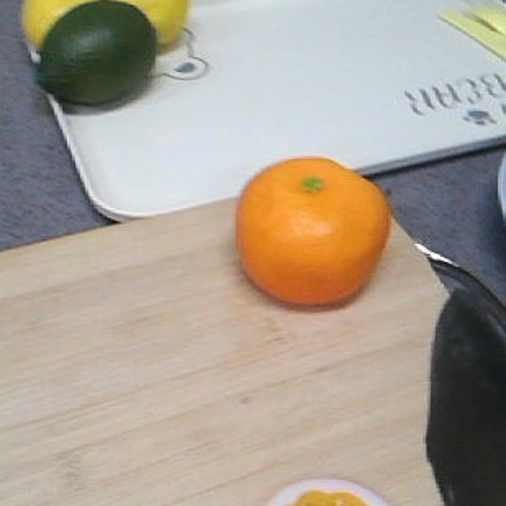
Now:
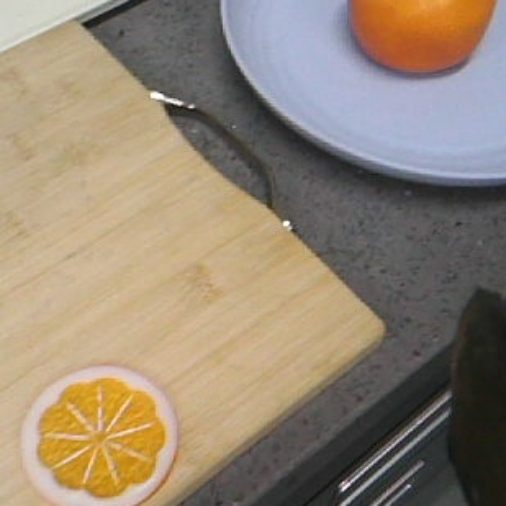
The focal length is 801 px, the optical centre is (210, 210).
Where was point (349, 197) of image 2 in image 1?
out of view
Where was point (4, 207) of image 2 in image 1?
[265, 313]
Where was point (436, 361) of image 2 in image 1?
out of view
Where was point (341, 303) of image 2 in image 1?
out of view
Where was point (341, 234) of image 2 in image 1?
out of view
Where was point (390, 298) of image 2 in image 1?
out of view
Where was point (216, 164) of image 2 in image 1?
hidden
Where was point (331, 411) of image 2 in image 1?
out of view
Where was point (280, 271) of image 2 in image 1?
out of view
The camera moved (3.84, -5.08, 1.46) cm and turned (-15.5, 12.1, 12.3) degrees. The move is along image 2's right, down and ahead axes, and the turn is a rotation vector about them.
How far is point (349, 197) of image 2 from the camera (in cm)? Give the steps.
Match in image 1: out of view, so can't triangulate
Estimated depth ≈ 38.7 cm
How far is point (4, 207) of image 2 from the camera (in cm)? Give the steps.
Match in image 1: (265, 313)
Lens distortion: small
Without the rotation = (265, 313) rotated by (15.5, -12.1, -12.3) degrees = (93, 100)
Shift in y = 100 − 207 = -107 px
Pixels from centre = 100 − 210 = -110 px
Depth = (focal length × move down − pixels from centre × move ahead) ÷ shift = (801 × (-5.08) − (-110) × 1.46) ÷ (-107) = (-4069.08 − (-160.6)) ÷ (-107) = -3908.48 ÷ (-107) = 36.5 cm
